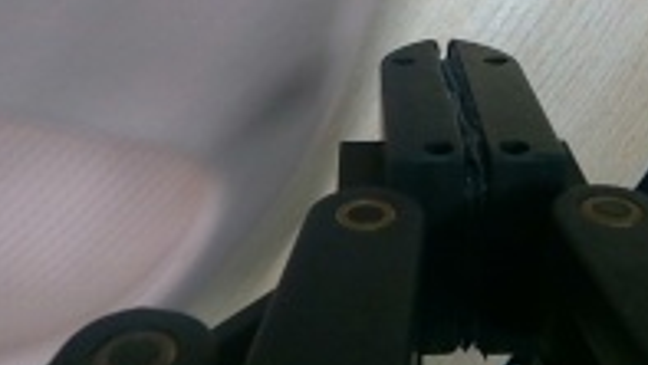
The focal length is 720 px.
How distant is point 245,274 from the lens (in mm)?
160

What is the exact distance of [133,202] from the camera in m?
0.154

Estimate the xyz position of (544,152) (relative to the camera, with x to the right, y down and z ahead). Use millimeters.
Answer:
(27, -4, 86)

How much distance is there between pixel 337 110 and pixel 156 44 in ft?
0.129

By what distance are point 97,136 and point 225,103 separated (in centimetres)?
2.6

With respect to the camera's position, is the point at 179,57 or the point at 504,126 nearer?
the point at 504,126

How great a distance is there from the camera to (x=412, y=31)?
0.151 m

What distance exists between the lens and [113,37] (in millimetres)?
145

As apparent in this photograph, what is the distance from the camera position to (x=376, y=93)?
0.503 feet

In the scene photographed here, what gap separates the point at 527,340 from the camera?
0.092m

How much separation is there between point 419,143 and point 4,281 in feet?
0.341

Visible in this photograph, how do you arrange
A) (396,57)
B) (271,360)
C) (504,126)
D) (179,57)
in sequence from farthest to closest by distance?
(179,57), (396,57), (504,126), (271,360)

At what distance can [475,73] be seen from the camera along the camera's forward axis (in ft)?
0.358

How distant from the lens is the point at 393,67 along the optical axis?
0.386ft

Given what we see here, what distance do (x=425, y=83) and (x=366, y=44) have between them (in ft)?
0.149

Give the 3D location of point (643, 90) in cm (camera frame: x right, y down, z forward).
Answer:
(7.5, -2.1, 15.9)

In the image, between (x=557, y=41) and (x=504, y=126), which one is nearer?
(x=504, y=126)

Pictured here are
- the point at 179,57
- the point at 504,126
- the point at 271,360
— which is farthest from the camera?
the point at 179,57

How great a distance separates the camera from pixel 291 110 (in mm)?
152

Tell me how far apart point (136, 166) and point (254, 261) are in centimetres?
3.2

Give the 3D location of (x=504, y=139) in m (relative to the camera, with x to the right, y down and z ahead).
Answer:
(0.023, -0.005, 0.089)
